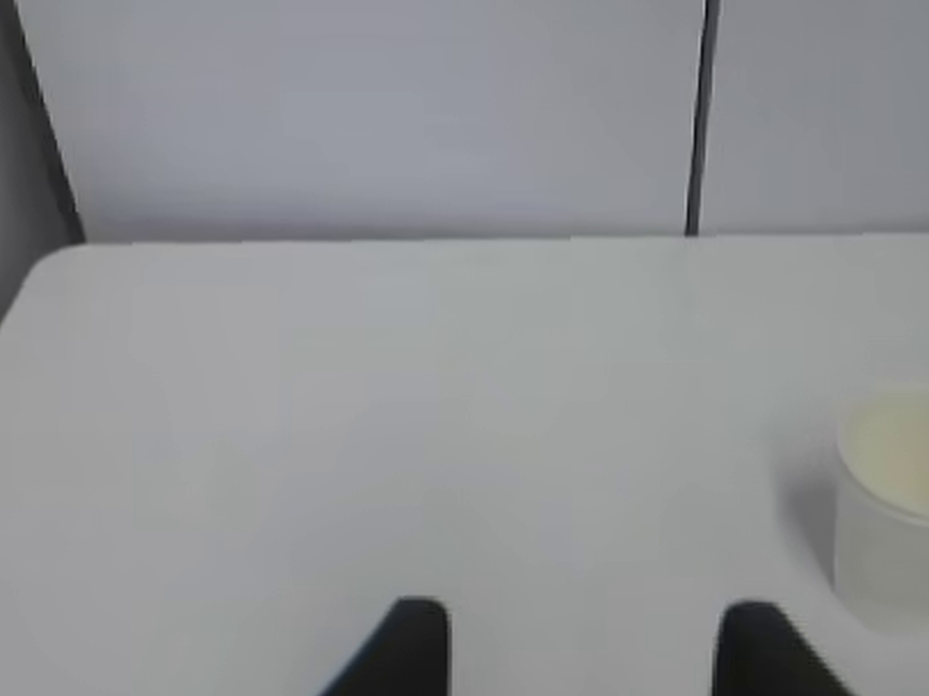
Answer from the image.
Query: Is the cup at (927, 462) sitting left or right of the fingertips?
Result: right
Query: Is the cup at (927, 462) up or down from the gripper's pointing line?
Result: down
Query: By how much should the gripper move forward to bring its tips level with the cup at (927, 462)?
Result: 28.4cm
